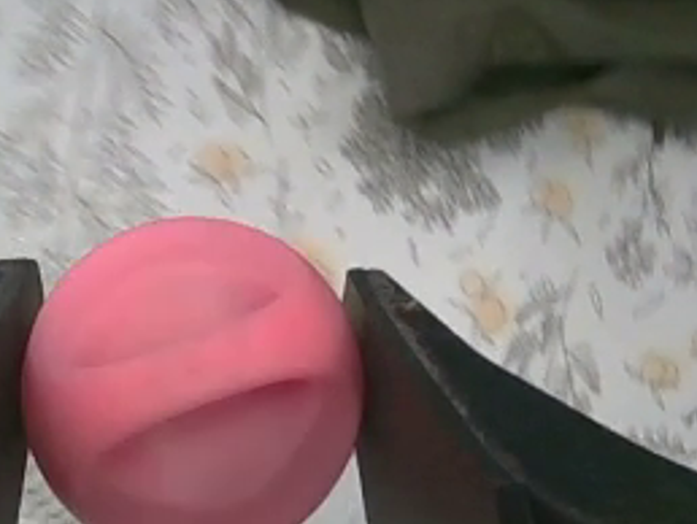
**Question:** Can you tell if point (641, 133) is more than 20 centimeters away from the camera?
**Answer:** yes

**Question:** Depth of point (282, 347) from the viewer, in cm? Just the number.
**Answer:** 12.4

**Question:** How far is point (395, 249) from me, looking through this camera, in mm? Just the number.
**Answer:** 371

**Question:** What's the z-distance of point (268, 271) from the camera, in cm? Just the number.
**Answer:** 13.0

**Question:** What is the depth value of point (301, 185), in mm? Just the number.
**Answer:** 366

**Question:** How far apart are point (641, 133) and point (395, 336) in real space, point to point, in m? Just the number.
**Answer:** 0.301

